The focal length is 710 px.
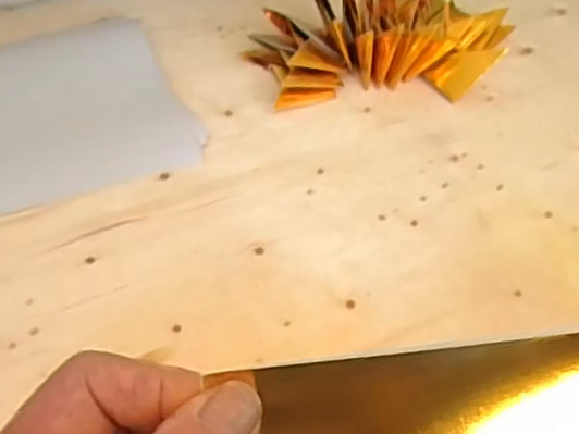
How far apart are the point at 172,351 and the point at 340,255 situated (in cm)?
16.3

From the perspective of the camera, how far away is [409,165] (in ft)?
2.240

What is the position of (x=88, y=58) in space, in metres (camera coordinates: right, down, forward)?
(-0.214, -0.170, 0.780)

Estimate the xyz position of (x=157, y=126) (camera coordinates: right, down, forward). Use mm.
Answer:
(-129, -89, 709)

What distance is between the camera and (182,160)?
678 millimetres

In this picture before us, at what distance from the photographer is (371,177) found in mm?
670

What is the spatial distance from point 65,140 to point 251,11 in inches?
11.74

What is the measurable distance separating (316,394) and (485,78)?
0.511 m

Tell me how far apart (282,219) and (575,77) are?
0.413m

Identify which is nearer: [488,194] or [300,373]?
[300,373]

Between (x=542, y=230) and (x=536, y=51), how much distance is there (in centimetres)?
29.1

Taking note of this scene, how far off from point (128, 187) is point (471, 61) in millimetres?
386

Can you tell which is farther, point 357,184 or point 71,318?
point 357,184

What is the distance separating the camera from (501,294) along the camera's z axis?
579 millimetres

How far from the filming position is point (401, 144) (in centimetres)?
70.4

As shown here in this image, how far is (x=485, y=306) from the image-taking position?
56.9 centimetres

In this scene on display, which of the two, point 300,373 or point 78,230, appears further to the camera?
point 78,230

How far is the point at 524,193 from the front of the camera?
2.168 ft

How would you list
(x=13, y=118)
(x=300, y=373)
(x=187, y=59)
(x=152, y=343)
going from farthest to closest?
1. (x=187, y=59)
2. (x=13, y=118)
3. (x=152, y=343)
4. (x=300, y=373)

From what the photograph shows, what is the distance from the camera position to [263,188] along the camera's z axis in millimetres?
653

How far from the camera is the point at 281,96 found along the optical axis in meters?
0.740

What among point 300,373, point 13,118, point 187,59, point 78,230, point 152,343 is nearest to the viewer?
point 300,373

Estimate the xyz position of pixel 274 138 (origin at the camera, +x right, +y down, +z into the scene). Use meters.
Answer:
(-0.014, -0.077, 0.699)
